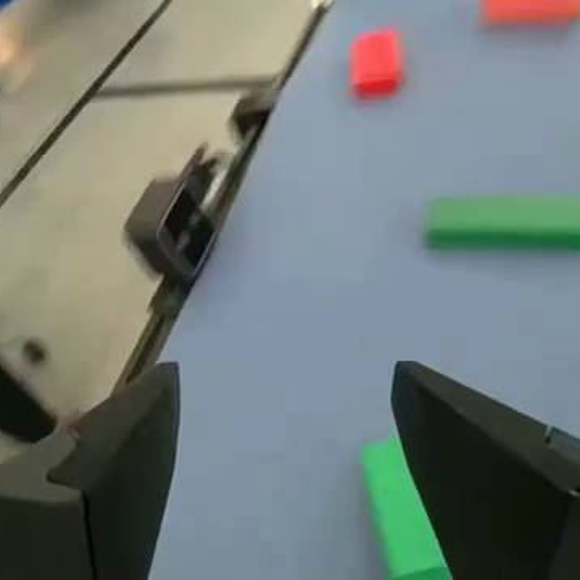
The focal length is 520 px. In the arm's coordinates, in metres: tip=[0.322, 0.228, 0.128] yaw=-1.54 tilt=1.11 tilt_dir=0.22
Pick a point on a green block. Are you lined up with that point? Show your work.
Green block: pixel (400, 516)
Spot straight below the gripper: (374, 534)
Offset right in the picture ~ 0.010 m
Offset up in the picture ~ 0.005 m
Picture right, in the arm's axes = (cos(yaw), sin(yaw)) = (cos(-1.54), sin(-1.54)) = (0.031, -1.000)
Picture up, in the arm's axes = (-sin(yaw), cos(yaw)) = (1.000, 0.031)
Move = offset right * picture right + offset up * picture up = 0.010 * (0.031, -1.000) + 0.005 * (1.000, 0.031) = (0.005, -0.010) m
Target = tip + move = (0.322, 0.228) + (0.005, -0.010) = (0.327, 0.218) m
Length of the move = sqrt(0.005**2 + (-0.010)**2) = 0.011 m
Lined up (within 0.02 m)? 0.011 < 0.02, so yes
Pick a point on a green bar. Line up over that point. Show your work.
Green bar: pixel (511, 224)
Spot straight below the gripper: (374, 534)
Offset right in the picture ~ 0.089 m
Offset up in the picture ~ 0.133 m
Picture right, in the arm's axes = (cos(yaw), sin(yaw)) = (cos(-1.54), sin(-1.54)) = (0.031, -1.000)
Picture up, in the arm's axes = (-sin(yaw), cos(yaw)) = (1.000, 0.031)
Move = offset right * picture right + offset up * picture up = 0.089 * (0.031, -1.000) + 0.133 * (1.000, 0.031) = (0.136, -0.085) m
Target = tip + move = (0.322, 0.228) + (0.136, -0.085) = (0.458, 0.143) m
Length of the move = sqrt(0.136**2 + (-0.085)**2) = 0.160 m
Lined up before moving (within 0.02 m)? 0.160 >= 0.02, so no
